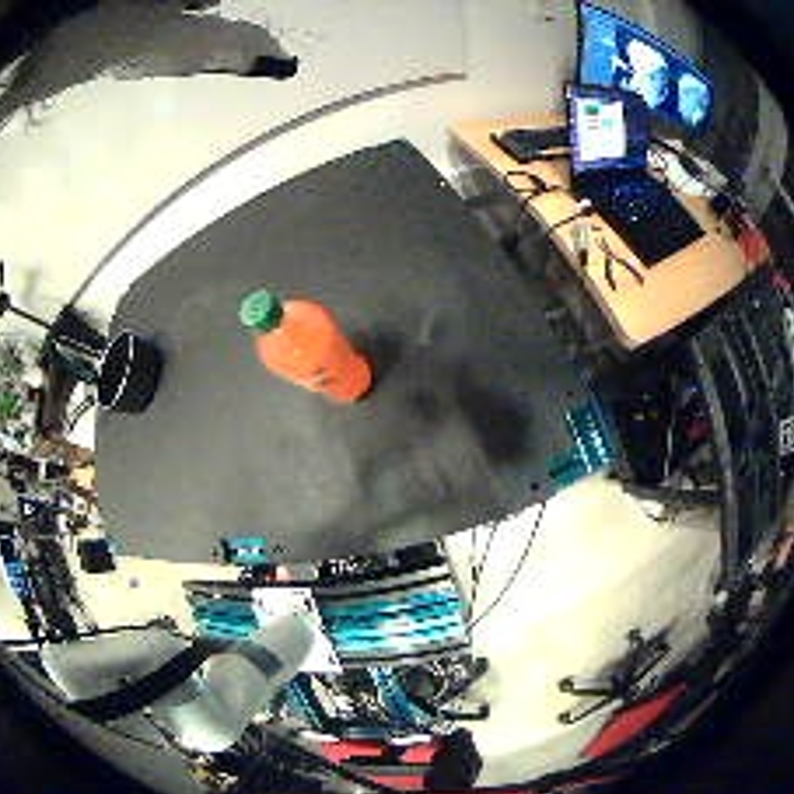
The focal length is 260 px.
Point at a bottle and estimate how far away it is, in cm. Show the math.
Location: (306, 348)
Edges: (288, 379), (322, 310)
Apparent span = √((322 - 288)² + (379 - 310)²) = 77 px
Actual span ≈ 6.8 cm
Distance from the camera = focal length · actual span / apparent span = 260 · 6.8 / 77 = 23.0 cm
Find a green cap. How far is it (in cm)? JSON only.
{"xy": [260, 309], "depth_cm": 18.5}
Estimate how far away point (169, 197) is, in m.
0.595
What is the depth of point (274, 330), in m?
0.198
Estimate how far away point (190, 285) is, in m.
0.606
